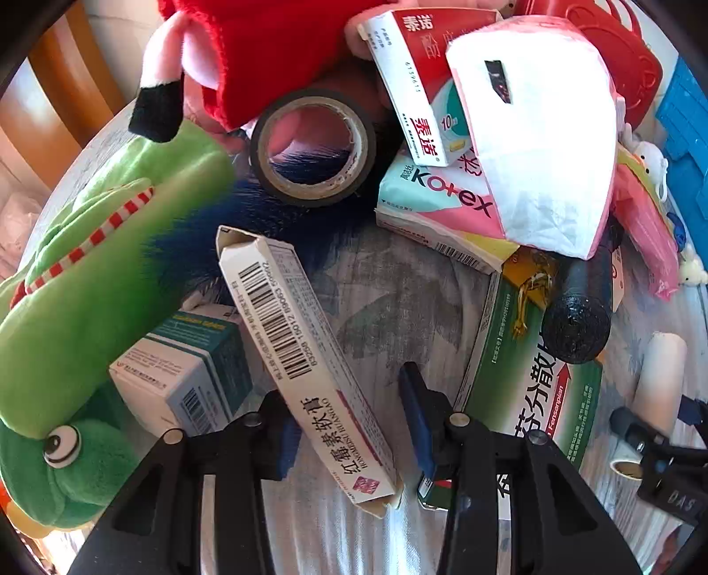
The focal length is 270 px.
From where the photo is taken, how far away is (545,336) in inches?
3.58

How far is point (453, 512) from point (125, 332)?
0.435 ft

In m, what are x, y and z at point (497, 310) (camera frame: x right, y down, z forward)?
(0.068, 0.006, 0.116)

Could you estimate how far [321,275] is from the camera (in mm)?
146

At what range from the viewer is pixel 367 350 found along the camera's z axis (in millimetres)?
130

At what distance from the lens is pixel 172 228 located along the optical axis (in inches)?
4.15

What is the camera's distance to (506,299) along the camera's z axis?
11.7cm

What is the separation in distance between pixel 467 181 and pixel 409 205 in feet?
0.102

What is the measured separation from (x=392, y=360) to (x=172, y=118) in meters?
0.149

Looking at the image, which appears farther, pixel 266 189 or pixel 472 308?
pixel 472 308

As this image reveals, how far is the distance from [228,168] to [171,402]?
0.441 ft

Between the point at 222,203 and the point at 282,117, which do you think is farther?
the point at 222,203

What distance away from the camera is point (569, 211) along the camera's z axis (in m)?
0.069

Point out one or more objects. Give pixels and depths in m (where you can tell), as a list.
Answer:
- green medicine box (531, 380): 0.102 m
- red-dressed pink plush (265, 48)
- white tissue pack (539, 146): 0.056 m
- green crocodile plush (89, 274)
- long white ointment box (305, 367): 0.081 m
- Kotex pack (442, 207): 0.114 m

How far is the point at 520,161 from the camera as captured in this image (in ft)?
0.219

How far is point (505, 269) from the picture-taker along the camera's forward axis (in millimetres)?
123

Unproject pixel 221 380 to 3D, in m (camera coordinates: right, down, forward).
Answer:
(-0.051, 0.032, 0.094)

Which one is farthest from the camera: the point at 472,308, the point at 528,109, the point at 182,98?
the point at 472,308
